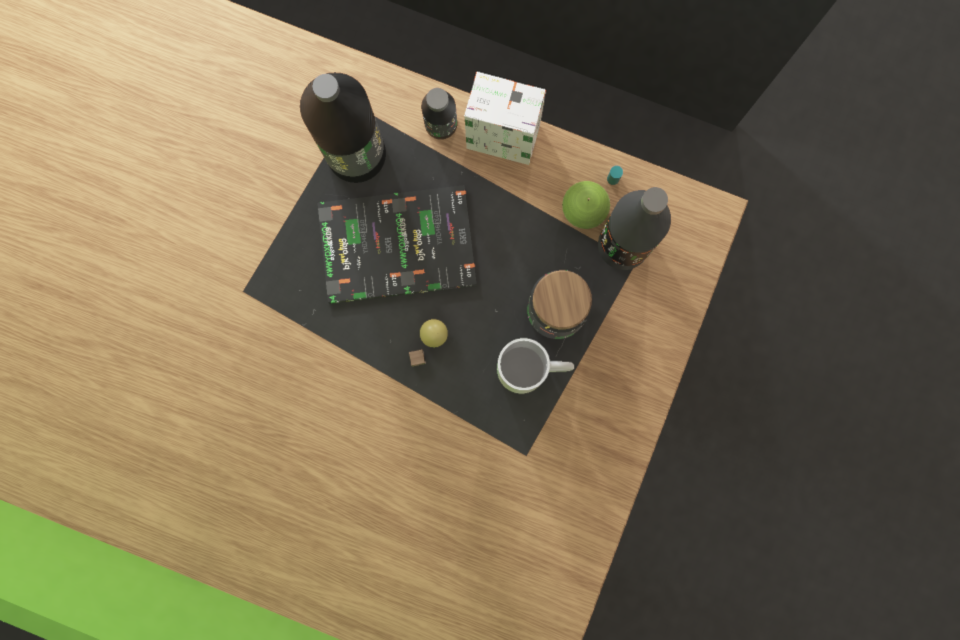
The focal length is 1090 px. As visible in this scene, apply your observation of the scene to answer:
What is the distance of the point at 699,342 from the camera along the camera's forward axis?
2.211 metres

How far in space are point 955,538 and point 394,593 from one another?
1.235 m

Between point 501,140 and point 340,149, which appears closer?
point 340,149

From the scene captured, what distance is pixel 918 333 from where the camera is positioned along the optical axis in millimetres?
2210

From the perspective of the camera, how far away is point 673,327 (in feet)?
5.184

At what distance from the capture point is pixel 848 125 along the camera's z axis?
2257 millimetres

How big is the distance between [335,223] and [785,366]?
1059 millimetres

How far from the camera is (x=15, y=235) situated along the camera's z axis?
63.04 inches

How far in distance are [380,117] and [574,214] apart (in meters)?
0.327

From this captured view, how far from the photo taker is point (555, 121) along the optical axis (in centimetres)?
226.2

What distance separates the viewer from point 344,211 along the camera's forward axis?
1.589 meters

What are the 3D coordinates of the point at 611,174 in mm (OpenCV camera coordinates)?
(188, -208, 1561)

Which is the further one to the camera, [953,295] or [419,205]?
[953,295]

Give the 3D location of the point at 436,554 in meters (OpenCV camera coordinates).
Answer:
(-0.062, 0.333, 1.547)

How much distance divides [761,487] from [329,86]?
130.2cm

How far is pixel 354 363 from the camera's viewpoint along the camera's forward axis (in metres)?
1.577

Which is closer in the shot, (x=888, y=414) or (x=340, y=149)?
(x=340, y=149)
